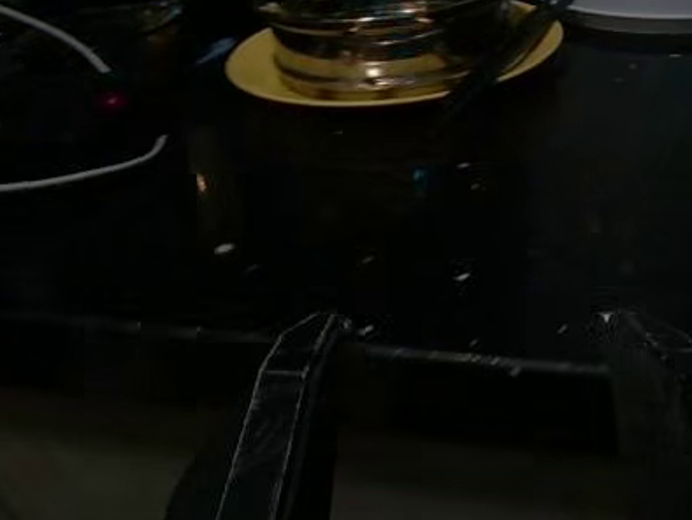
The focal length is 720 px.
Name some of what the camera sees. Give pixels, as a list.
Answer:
- bowl (389,13)

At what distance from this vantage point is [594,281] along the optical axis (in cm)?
26.1

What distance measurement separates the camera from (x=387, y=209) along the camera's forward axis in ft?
1.08

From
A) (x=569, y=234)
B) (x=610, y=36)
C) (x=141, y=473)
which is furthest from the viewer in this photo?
(x=610, y=36)

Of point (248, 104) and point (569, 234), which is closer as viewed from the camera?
point (569, 234)

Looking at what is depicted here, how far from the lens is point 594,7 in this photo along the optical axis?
1.631ft

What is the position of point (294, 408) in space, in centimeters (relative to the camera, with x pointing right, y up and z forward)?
(-0.6, -1.6, 8.0)

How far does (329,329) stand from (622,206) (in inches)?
9.42

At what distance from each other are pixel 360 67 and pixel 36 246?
19.7 cm

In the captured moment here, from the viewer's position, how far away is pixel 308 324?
101 millimetres

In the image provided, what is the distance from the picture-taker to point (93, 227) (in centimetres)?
35.8

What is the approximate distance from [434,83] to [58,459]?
0.980 feet

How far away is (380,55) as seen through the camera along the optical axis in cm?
41.2

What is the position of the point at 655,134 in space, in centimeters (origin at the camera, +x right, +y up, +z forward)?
(16.0, 6.6, 35.5)

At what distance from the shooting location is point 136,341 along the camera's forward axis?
0.28 meters

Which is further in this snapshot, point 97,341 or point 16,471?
point 16,471

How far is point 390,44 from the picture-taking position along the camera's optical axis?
1.336 feet

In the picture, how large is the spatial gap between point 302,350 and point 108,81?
1.281 ft
